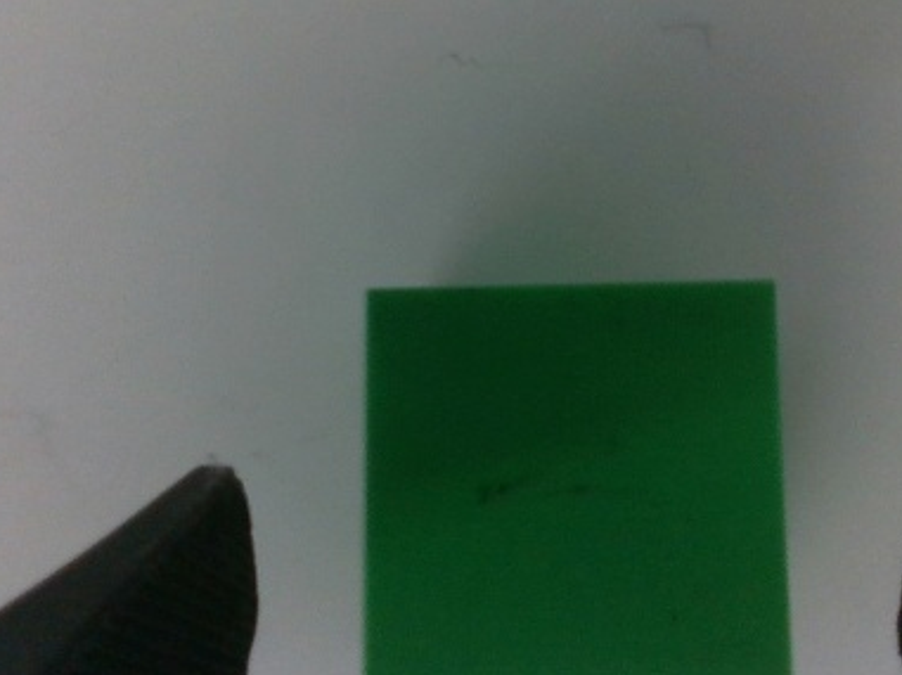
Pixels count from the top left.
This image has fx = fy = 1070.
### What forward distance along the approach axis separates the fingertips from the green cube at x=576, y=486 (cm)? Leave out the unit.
1.3

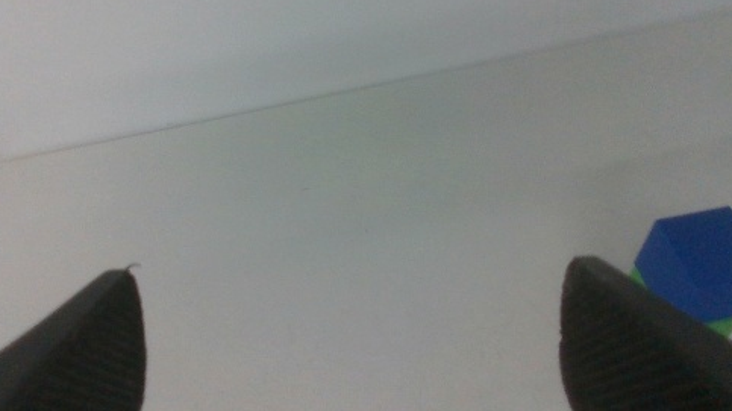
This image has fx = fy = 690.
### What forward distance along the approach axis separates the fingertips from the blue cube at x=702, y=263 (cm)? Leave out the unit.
25.0

